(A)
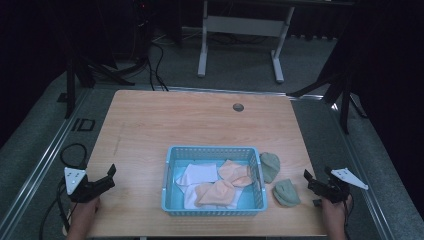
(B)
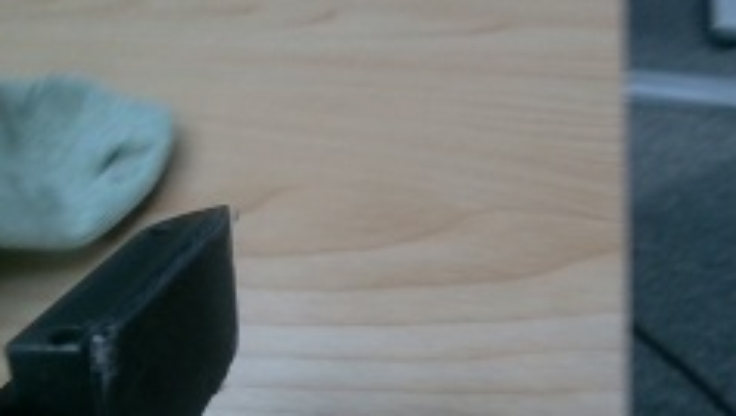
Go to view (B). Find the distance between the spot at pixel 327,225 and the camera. ~0.182 m
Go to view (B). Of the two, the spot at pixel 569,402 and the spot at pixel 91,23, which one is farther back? the spot at pixel 91,23
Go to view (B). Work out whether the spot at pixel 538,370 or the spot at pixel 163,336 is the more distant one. the spot at pixel 538,370
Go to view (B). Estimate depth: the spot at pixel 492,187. ~0.187 m
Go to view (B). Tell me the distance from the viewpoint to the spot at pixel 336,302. ~0.162 m
